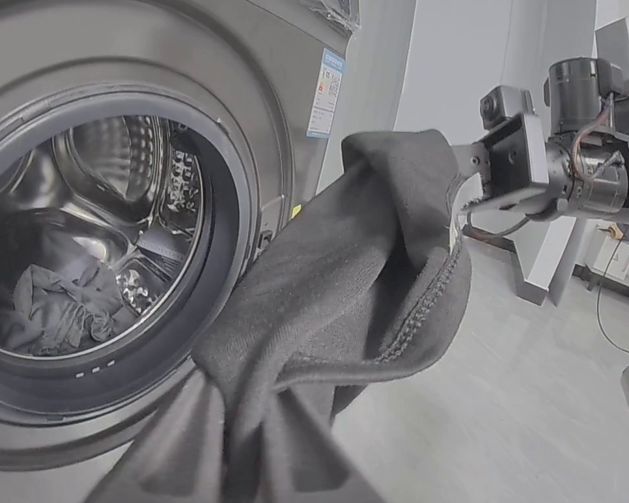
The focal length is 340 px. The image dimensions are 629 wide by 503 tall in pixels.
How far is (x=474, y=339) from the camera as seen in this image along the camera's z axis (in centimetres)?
129.5

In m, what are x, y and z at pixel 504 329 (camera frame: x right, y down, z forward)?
(0.809, 0.346, 1.407)

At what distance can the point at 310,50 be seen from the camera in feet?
1.137

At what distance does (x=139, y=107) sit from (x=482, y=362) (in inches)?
50.71

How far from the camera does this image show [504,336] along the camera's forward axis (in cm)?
136.3

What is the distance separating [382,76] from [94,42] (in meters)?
1.998

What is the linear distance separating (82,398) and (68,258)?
0.321 meters

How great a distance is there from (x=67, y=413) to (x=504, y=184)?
0.414 m

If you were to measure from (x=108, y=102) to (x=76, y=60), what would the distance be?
1.42 inches

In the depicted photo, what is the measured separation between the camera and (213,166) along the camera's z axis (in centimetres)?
33.4

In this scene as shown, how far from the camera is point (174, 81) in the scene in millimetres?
228

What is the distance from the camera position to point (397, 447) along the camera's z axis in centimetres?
76.3

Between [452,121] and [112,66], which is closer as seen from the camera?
[112,66]

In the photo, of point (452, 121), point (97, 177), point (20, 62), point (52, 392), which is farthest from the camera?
point (452, 121)

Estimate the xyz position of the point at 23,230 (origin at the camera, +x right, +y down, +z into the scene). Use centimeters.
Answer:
(-43.3, -1.4, 39.0)

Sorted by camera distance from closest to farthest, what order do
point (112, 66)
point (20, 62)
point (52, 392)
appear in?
point (20, 62) → point (112, 66) → point (52, 392)

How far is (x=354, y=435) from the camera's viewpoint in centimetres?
76.5

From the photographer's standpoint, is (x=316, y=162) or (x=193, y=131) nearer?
(x=193, y=131)

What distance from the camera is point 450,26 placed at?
193.9 cm

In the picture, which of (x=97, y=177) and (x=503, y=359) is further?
(x=503, y=359)

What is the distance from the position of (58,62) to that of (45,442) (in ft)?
1.130

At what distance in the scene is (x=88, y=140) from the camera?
428 millimetres

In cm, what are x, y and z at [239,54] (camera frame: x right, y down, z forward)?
(-6.2, -17.8, 26.7)
